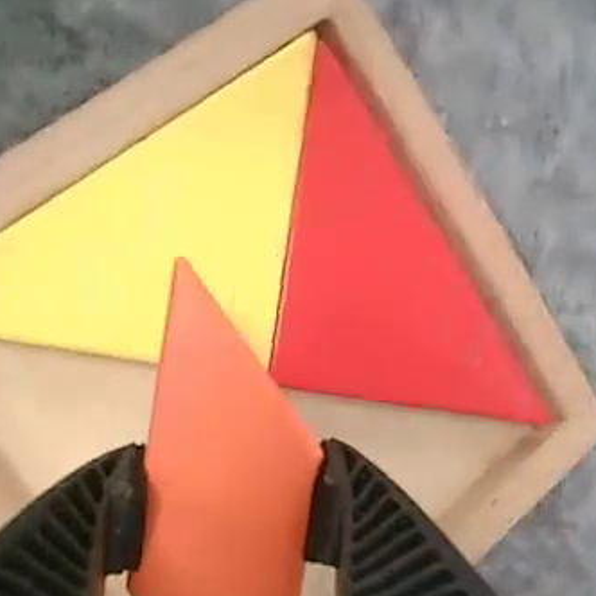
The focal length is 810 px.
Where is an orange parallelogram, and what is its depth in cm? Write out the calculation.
Location: (214, 415)
Edges: (147, 502), (307, 527)
Size in the image = sqrt((307 - 147)^2 + (527 - 502)^2) = 162 px
Actual size ≈ 2.4 cm
Distance from the camera = focal length * actual size / size in the image = 810 * 2.4 / 162 = 12.0 cm
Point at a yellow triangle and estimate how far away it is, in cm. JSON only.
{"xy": [124, 254], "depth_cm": 15.0}
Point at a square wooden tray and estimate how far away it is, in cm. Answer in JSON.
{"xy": [429, 146], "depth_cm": 17.3}
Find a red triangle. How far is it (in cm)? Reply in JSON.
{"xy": [385, 271], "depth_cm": 17.0}
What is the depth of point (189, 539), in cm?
11.8
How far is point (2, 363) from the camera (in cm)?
14.6
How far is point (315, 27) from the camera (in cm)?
16.4
